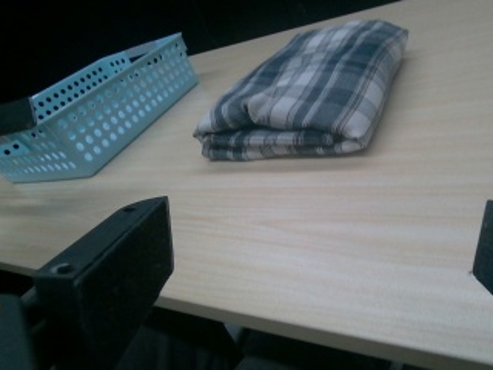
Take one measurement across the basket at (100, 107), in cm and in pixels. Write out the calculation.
Actual size ~ 33.0 cm
Edges: (12, 181), (177, 34)
Apparent size = sqrt((177 - 12)**2 + (181 - 34)**2) = 221 px
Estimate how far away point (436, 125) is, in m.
0.258
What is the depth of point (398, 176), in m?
0.228
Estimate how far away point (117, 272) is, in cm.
6.4
